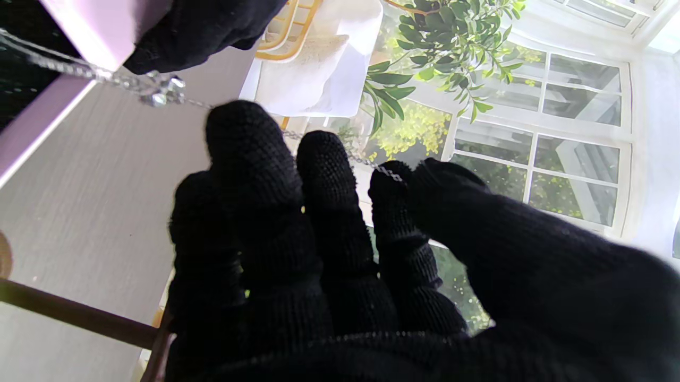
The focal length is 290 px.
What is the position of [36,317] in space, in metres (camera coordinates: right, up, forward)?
(-0.303, -0.126, 0.277)

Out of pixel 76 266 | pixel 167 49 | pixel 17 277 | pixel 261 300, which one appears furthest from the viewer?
pixel 76 266

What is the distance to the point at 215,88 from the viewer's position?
46.8 centimetres

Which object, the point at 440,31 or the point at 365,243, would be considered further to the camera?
the point at 440,31

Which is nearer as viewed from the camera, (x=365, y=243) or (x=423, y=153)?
(x=365, y=243)

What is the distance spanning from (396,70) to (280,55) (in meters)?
0.28

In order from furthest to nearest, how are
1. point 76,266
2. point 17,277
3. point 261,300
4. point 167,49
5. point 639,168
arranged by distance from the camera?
point 639,168
point 76,266
point 17,277
point 167,49
point 261,300

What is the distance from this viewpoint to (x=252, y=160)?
7.0cm

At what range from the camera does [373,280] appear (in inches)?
3.83

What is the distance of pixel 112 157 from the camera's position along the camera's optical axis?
1.018 ft

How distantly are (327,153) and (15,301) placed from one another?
0.27 meters

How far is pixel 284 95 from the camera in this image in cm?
65.6

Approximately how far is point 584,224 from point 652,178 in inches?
7.31

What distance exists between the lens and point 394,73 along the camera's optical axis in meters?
0.71

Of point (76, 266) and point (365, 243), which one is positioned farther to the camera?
point (76, 266)

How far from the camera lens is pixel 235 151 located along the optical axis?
7.0 centimetres

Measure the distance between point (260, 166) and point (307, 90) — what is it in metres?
0.64

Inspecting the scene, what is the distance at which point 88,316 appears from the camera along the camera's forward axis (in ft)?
0.69

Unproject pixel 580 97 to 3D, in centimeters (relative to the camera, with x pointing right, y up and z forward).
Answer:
(56.5, 21.8, 69.6)

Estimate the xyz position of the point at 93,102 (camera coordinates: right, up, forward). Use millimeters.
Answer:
(-239, 81, 270)

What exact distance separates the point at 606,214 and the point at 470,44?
1.609 ft

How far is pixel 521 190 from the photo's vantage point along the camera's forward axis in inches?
25.84

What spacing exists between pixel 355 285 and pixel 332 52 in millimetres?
669
